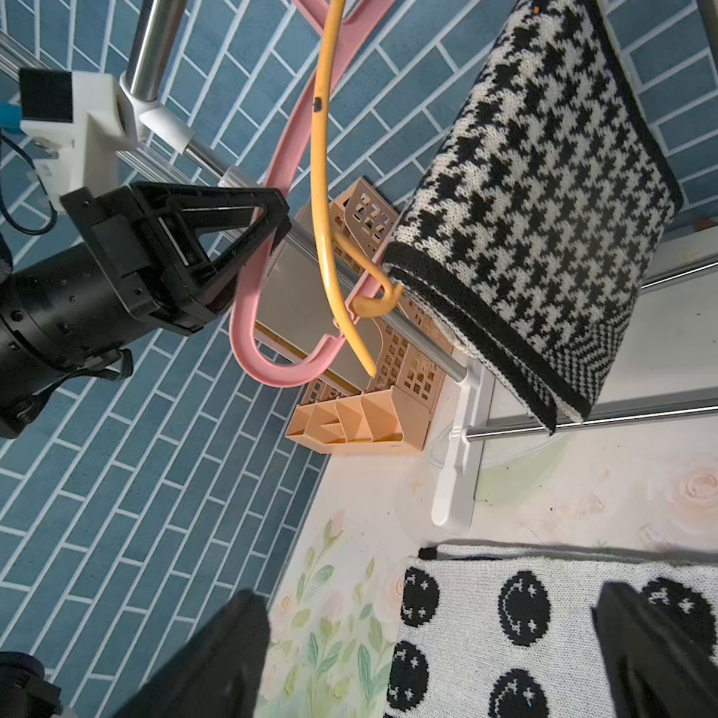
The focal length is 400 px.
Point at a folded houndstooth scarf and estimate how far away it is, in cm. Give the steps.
Location: (537, 186)
Endpoints: (472, 357), (625, 74)
Apparent size = √((625 - 472)² + (357 - 74)²) = 322 px
Actual size ≈ 24.1 cm
Distance = focal length · actual size / apparent size = 400 · 24.1 / 322 = 29.9 cm
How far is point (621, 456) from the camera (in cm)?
42.6
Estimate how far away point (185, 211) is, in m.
0.225
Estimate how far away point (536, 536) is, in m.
0.448
